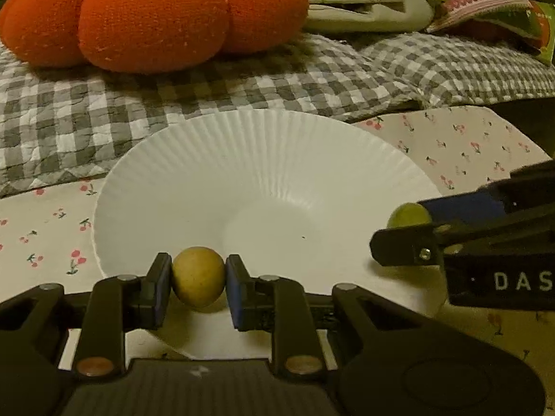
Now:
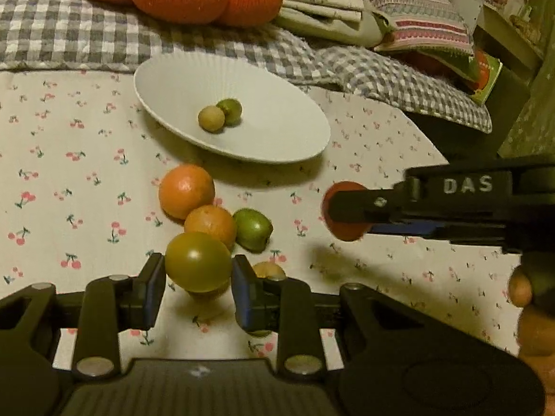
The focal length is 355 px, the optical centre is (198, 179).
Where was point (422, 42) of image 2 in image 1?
[479, 7]
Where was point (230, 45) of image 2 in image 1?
[251, 83]
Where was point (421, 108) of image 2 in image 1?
[503, 94]
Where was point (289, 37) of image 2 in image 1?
[327, 45]
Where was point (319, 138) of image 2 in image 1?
hidden
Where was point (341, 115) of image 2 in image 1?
[431, 147]
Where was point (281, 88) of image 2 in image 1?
[348, 142]
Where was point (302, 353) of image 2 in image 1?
on the gripper
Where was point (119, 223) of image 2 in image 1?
out of view
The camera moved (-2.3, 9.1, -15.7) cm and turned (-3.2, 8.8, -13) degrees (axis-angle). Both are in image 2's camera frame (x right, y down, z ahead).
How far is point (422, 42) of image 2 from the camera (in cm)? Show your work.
In image 1: (479, 7)
Lens distortion: too large to triangulate
Depth by eye ≈ 61.2 cm
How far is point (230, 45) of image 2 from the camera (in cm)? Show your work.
In image 1: (251, 83)
Lens distortion: too large to triangulate
Depth by eye ≈ 47.5 cm
